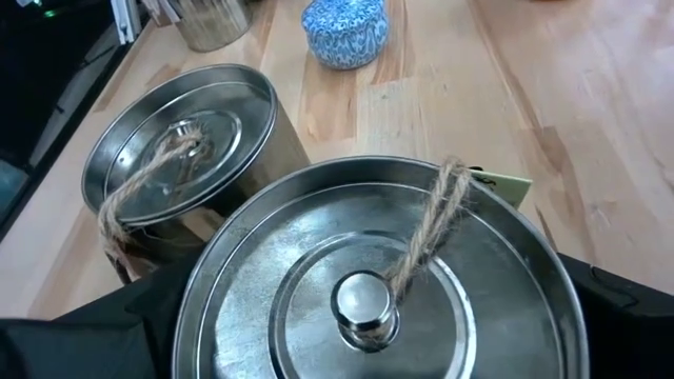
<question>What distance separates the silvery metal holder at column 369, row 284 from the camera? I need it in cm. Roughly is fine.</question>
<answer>7</answer>
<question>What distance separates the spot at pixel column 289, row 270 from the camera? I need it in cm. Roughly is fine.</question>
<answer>9</answer>
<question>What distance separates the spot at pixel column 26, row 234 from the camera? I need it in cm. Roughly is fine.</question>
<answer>25</answer>
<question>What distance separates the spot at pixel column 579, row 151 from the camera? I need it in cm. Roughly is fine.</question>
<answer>17</answer>
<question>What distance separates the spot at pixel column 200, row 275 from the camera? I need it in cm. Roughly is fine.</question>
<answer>8</answer>
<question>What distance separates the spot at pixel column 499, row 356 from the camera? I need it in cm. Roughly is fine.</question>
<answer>7</answer>
